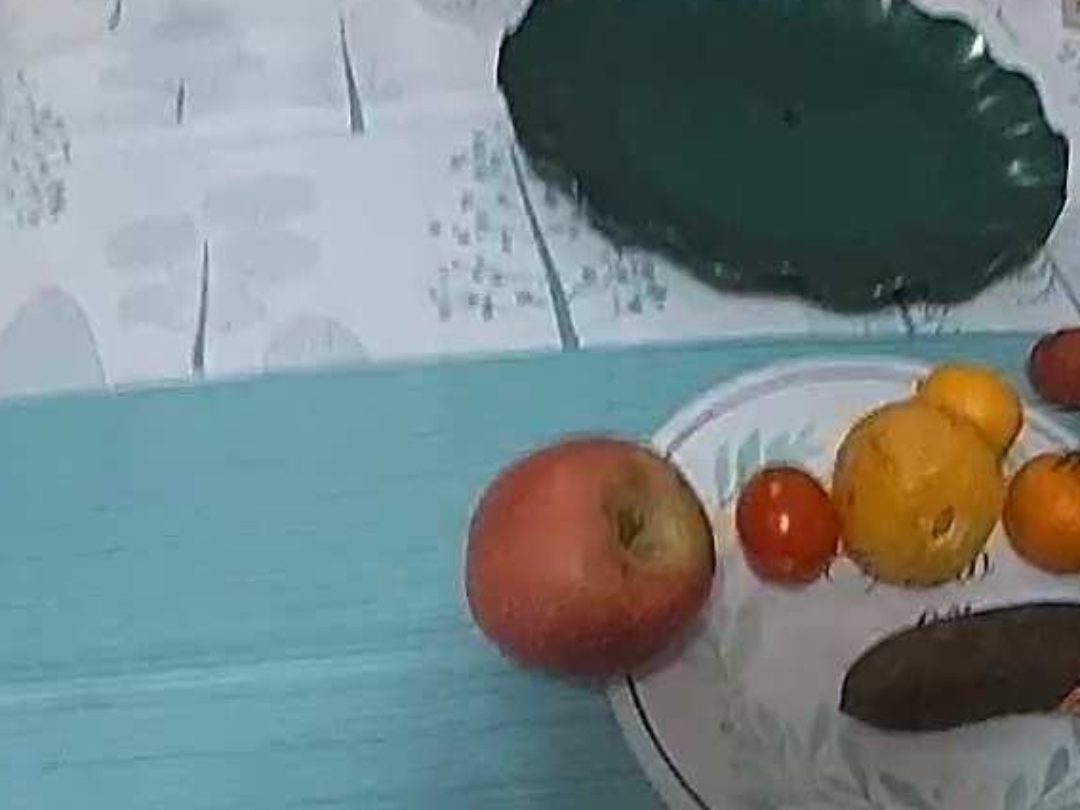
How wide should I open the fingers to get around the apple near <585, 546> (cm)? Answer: 6.4 cm
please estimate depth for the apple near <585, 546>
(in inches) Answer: 11.5 in
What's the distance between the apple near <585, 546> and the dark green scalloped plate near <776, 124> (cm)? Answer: 27.3 cm
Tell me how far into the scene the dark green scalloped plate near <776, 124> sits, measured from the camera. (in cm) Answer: 47.0 cm
